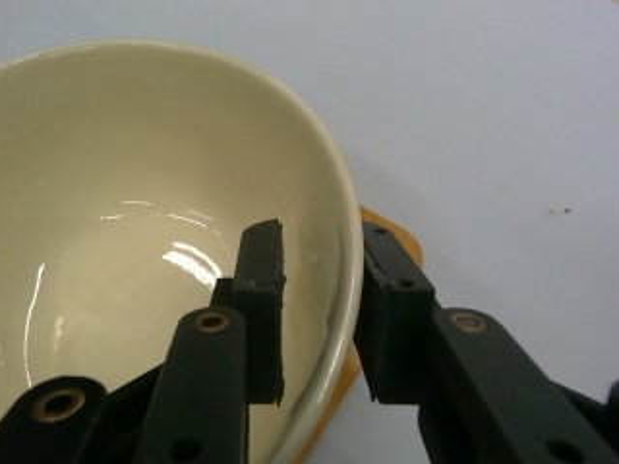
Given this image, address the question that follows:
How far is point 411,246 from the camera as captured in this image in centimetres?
15.1

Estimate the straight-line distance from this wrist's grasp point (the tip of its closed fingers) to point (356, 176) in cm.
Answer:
6.7

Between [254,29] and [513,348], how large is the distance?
8.17 inches

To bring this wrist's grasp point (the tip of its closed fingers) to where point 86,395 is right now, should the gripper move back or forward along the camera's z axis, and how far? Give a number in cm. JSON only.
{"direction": "back", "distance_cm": 5.9}

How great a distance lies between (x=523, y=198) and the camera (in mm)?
166

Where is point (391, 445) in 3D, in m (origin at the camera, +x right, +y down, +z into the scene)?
(0.023, 0.061, 0.121)

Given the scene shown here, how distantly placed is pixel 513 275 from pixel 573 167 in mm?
59

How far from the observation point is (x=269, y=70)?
0.20 meters

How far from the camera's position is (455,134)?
0.599ft

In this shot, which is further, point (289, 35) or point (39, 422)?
point (289, 35)

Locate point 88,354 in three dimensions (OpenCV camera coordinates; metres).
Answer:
(-0.068, 0.038, 0.124)

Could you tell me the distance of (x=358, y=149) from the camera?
178 mm

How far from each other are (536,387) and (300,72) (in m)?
0.18

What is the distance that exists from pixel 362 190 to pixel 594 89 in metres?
0.12

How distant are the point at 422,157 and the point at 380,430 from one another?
106mm

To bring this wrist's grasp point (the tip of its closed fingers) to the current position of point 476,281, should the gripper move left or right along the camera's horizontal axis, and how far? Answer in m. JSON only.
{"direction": "right", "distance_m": 0.057}

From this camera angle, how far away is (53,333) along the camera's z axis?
129 millimetres

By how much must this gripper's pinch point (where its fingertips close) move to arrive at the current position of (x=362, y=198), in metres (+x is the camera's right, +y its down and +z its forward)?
(0.020, -0.020, 0.052)

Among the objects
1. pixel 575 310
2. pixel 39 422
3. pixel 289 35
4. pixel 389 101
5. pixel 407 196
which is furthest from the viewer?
pixel 289 35

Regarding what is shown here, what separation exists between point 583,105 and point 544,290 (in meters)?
0.10

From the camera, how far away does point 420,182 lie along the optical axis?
16.9 centimetres

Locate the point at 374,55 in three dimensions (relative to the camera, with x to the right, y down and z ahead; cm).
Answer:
(3.1, -8.7, 20.9)

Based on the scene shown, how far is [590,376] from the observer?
0.435ft

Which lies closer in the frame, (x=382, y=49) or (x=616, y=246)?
(x=616, y=246)

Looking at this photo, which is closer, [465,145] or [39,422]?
[39,422]

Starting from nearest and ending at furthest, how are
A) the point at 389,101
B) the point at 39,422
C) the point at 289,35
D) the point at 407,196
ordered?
the point at 39,422 < the point at 407,196 < the point at 389,101 < the point at 289,35

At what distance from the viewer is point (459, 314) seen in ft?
0.24
